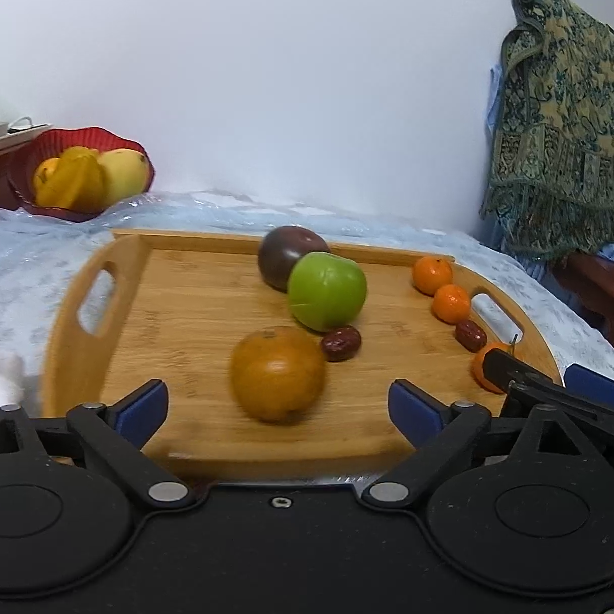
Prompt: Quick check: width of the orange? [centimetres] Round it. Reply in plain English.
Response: For the orange, the width is 5 centimetres.

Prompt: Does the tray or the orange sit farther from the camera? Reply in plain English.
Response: For the tray versus the orange, the deeper object is the tray.

